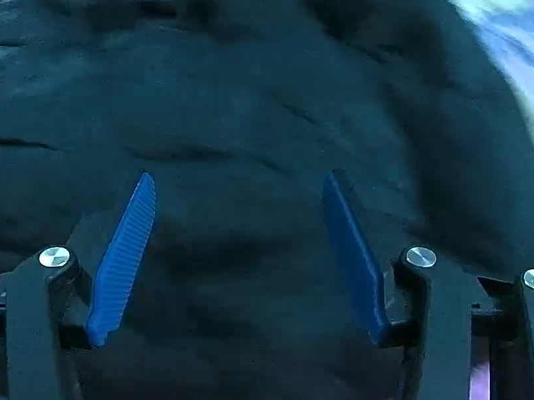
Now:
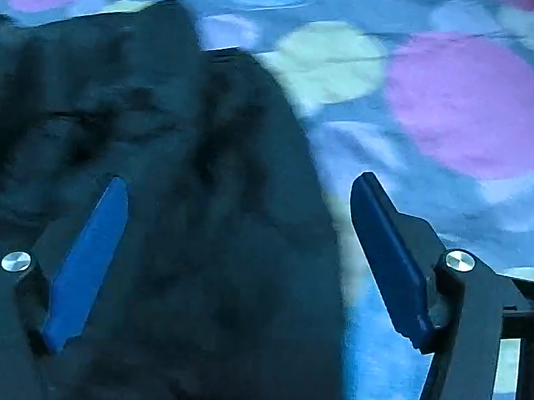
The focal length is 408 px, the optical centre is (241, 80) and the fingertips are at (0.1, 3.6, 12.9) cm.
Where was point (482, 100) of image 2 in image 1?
out of view
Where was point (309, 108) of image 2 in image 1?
[473, 14]
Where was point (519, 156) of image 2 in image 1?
out of view
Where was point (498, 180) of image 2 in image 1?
out of view
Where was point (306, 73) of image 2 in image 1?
out of view
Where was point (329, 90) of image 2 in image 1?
[488, 0]
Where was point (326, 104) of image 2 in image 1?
[488, 12]
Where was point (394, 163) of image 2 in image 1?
out of view
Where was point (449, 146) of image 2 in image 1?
out of view
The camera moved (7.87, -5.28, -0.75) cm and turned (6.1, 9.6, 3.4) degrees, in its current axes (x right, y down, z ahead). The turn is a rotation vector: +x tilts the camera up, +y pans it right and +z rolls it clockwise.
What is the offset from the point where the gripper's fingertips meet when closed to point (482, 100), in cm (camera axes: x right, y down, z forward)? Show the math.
Match in image 1: out of view, so can't triangulate
Estimated depth ≈ 30.4 cm
Right of the camera ≈ 20.5 cm
Down from the camera ≈ 1.6 cm
From the fingertips = (right, down, depth) - fingertips = (20.5, 1.6, 30.4) - (0.1, 3.6, 12.9) = (20.4, -2.0, 17.5) cm
Between the fingers? no
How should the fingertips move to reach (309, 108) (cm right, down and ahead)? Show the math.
Match in image 1: (473, 14)
Lens distortion: too large to triangulate
Estimated depth ≈ 32.0 cm
Right of the camera = (x - centre x) · depth / focal length = (309 - 241) · 32.0 / 408 = 5.3 cm
Down from the camera = (y - centre y) · depth / focal length = (108 - 80) · 32.0 / 408 = 2.2 cm
From the fingertips = (right, down, depth) - fingertips = (5.3, 2.2, 32.0) - (0.1, 3.6, 12.9) = (5.2, -1.4, 19.1) cm
Between the fingers? no
